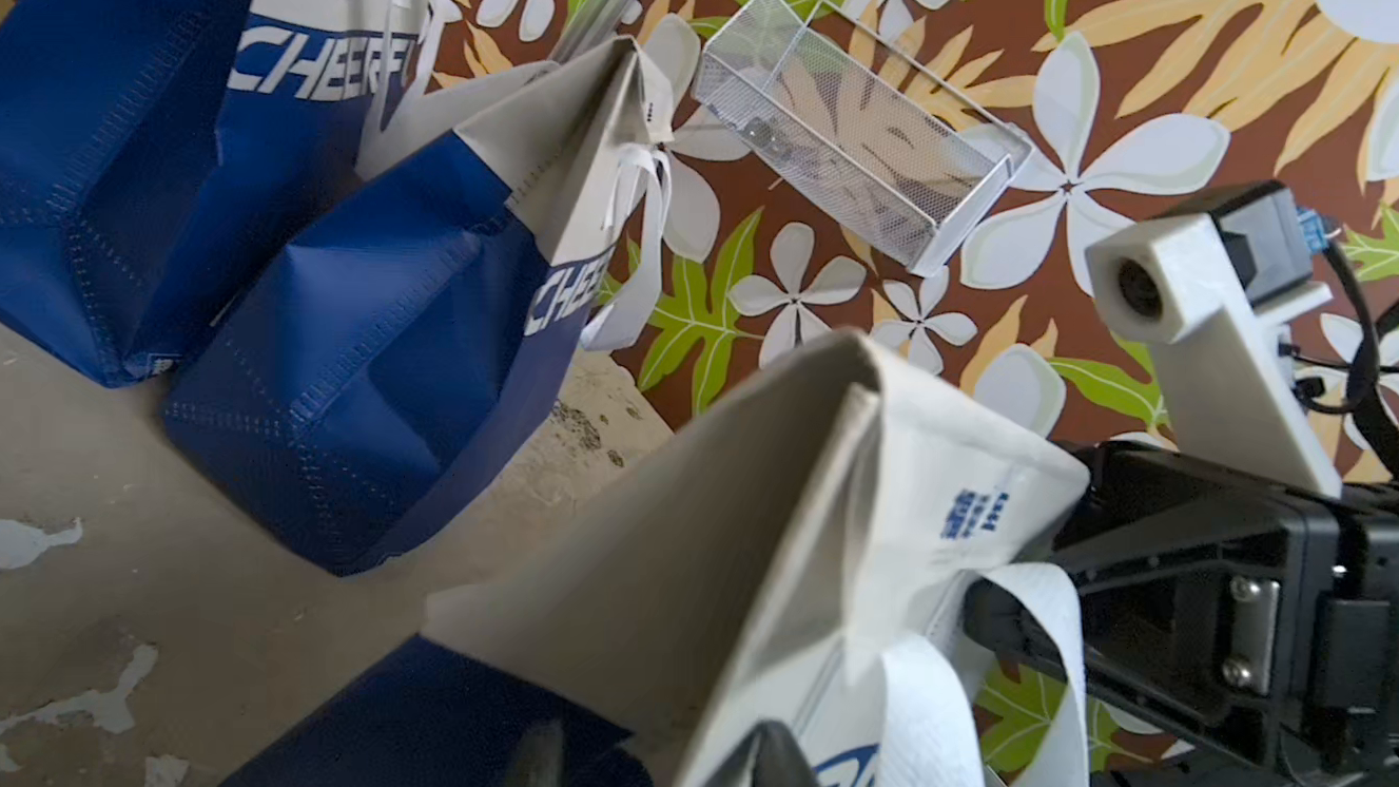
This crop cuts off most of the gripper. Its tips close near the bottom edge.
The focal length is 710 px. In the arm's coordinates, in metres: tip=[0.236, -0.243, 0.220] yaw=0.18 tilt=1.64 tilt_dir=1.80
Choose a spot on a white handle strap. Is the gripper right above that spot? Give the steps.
White handle strap: pixel (611, 327)
Spot straight below the gripper: (664, 763)
Gap right in the image ≈ 0.012 m, after correcting for the viewing angle (in raw pixels, the point is left of the landing spot)
Gap up in the image ≈ 0.315 m
Image right, in the arm's axes = (cos(yaw), sin(yaw)) = (cos(0.18), sin(0.18)) = (0.984, 0.179)
Image up, in the arm's axes = (-sin(yaw), cos(yaw)) = (-0.179, 0.984)
Move = gap right × image right + gap up × image up = 0.012 × (0.984, 0.179) + 0.315 × (-0.179, 0.984) = (-0.045, 0.312) m
Target = tip + move = (0.236, -0.243) + (-0.045, 0.312) = (0.191, 0.069) m
Length of the move = √((-0.045)² + 0.312²) = 0.315 m
Lined up (within 0.02 m)? 0.315 ≥ 0.02, so no
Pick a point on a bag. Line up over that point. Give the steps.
Bag: pixel (140, 138)
Spot straight below the gripper: (664, 763)
Gap right in the image ≈ -0.210 m
Gap up in the image ≈ 0.257 m
Image right, in the arm's axes = (cos(yaw), sin(yaw)) = (cos(0.18), sin(0.18)) = (0.984, 0.179)
Image up, in the arm's axes = (-sin(yaw), cos(yaw)) = (-0.179, 0.984)
Move = gap right × image right + gap up × image up = -0.210 × (0.984, 0.179) + 0.257 × (-0.179, 0.984) = (-0.253, 0.215) m
Target = tip + move = (0.236, -0.243) + (-0.253, 0.215) = (-0.017, -0.028) m
Length of the move = √((-0.253)² + 0.215²) = 0.332 m
Lined up already (within 0.02 m)? 0.332 ≥ 0.02, so no
